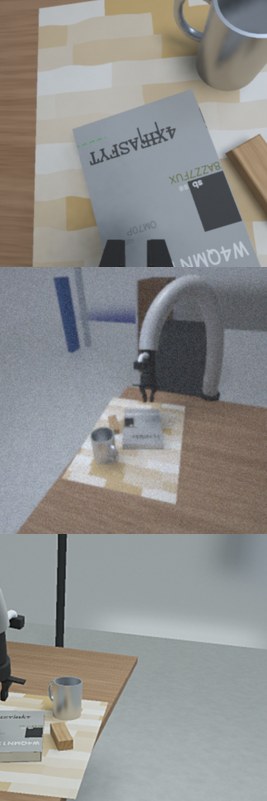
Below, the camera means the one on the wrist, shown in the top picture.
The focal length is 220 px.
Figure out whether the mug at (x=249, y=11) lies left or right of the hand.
Right.
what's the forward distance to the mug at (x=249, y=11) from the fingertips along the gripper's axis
13 cm.
